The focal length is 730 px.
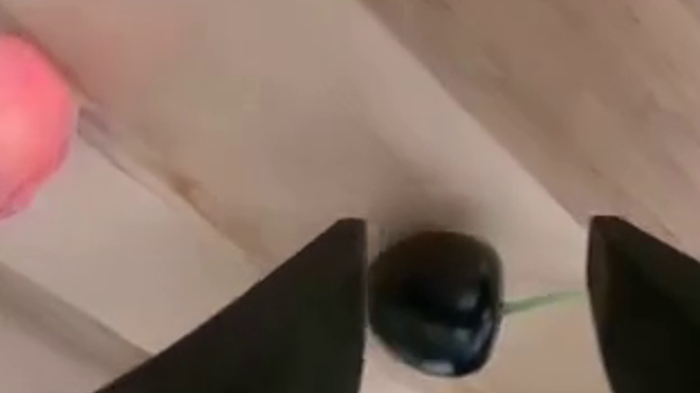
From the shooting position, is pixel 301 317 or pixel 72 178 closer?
pixel 301 317

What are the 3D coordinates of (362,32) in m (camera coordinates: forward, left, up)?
(0.110, -0.002, 0.025)

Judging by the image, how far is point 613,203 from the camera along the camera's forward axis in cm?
12.9

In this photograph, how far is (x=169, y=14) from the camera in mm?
110

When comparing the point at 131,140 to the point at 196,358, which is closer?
the point at 196,358

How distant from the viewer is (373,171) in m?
0.13

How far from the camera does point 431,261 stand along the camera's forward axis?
0.12 meters

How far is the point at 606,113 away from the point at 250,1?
60mm

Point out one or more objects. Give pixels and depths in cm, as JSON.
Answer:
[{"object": "dark berry", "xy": [436, 299], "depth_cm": 12.2}]

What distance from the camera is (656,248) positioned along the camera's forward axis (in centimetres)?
9.0

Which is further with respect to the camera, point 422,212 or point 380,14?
point 422,212

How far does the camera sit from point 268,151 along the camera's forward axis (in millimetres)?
126

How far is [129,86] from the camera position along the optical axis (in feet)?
0.39

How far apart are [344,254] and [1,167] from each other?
0.05m

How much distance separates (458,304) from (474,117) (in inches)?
1.22

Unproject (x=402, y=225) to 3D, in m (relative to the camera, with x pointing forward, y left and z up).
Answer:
(0.135, -0.010, -0.005)

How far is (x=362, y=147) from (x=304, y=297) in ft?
0.16

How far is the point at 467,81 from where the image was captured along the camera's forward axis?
11.4 centimetres
